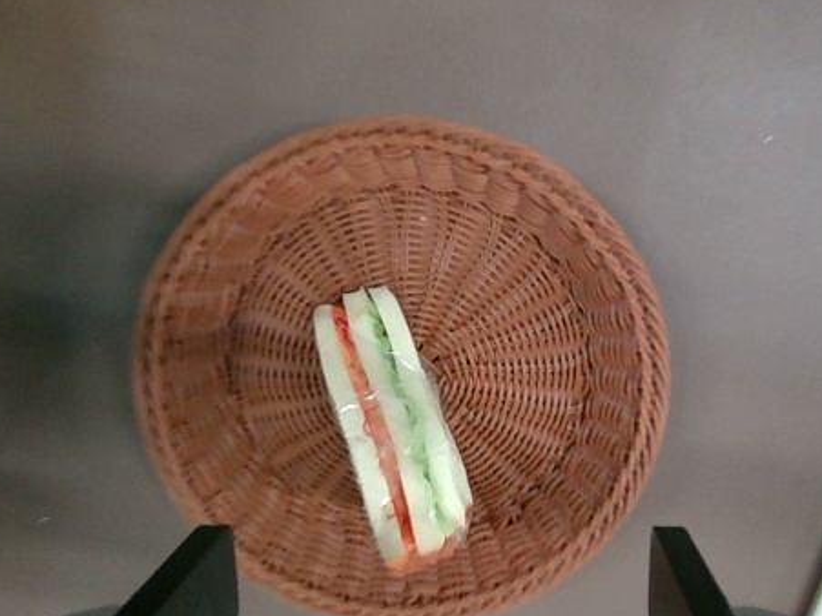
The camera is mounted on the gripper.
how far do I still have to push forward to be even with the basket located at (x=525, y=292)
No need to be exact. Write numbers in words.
Ten inches.
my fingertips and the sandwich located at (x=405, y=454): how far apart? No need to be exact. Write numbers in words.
Eight inches.
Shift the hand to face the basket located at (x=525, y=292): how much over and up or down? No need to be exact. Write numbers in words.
One inch to the right / one inch up.
